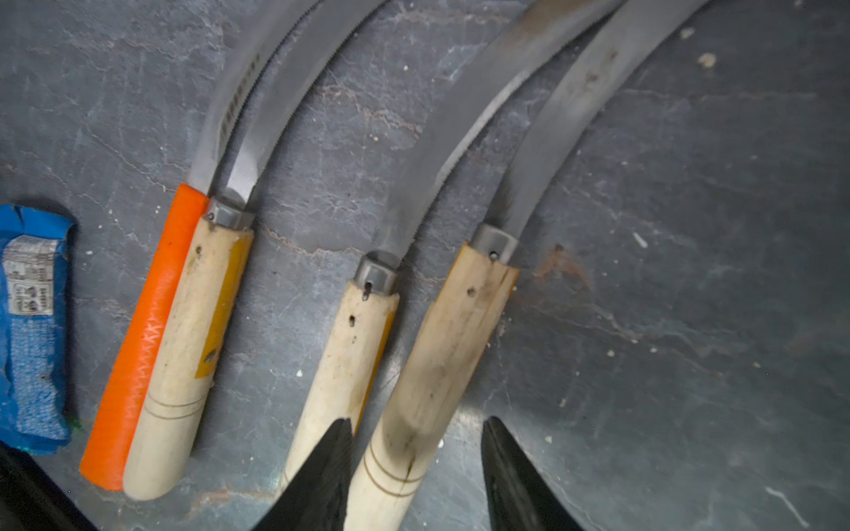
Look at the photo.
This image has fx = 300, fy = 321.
If this photo were rotated 180 degrees, which would then sit nearer the bottom edge, the orange-handled sickle near 110,439 or the wooden handle near 193,336?
=> the wooden handle
Should a rope on the wooden handle near 193,336 be pulled rightwards to centre it in the frame?
=> yes
Which direction, left or right, would a camera pan that heads away from the orange-handled sickle near 110,439?
=> right
